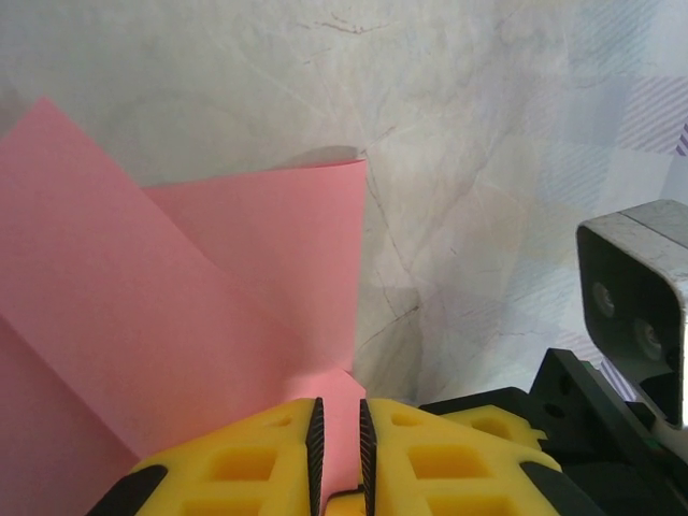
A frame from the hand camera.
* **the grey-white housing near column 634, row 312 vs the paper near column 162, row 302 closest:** The paper.
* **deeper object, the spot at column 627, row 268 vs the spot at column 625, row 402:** The spot at column 625, row 402.
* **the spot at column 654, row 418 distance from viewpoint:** 12.7 centimeters.
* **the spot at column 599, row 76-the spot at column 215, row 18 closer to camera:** The spot at column 215, row 18.
